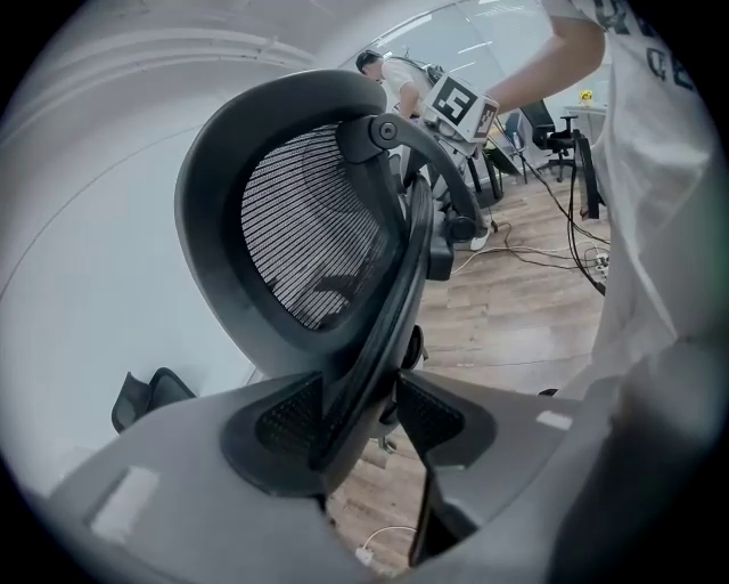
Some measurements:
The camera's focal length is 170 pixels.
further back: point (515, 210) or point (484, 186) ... Point (484, 186)
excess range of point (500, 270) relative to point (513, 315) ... 22.3 cm
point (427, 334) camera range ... 108.5 cm
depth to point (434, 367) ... 91.5 cm
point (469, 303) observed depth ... 102.7 cm
